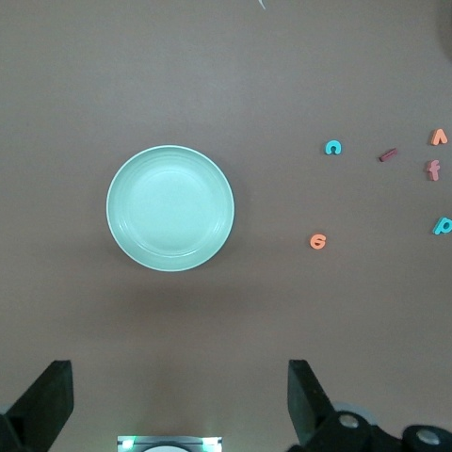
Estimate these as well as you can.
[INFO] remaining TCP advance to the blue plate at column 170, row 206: 42.5 cm.
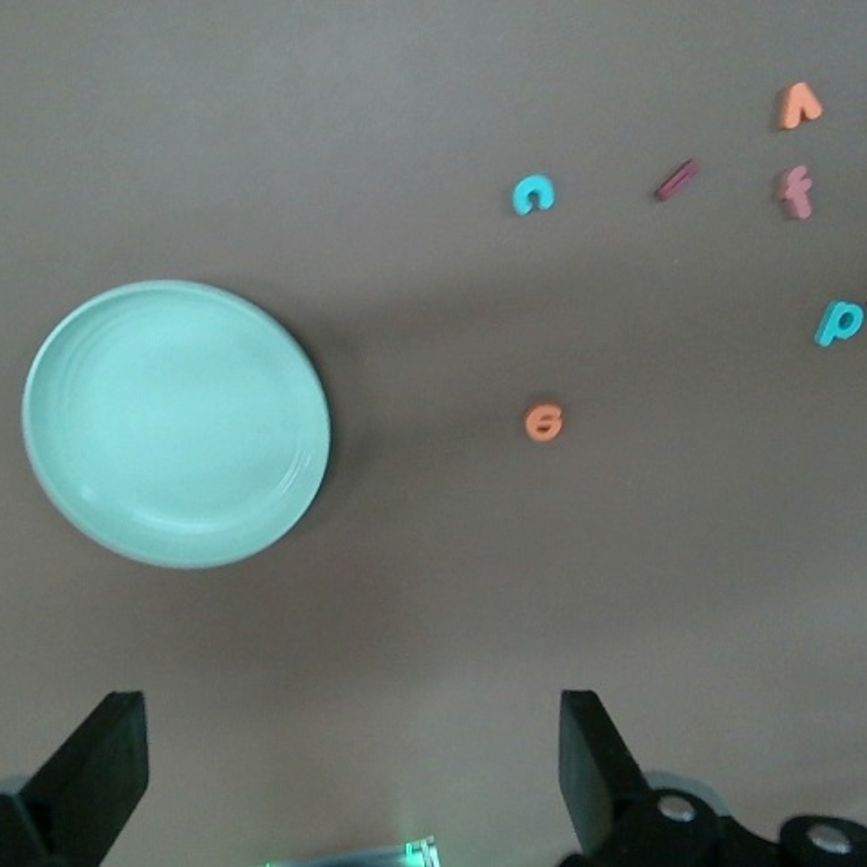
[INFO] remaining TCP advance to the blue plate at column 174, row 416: 31.6 cm.
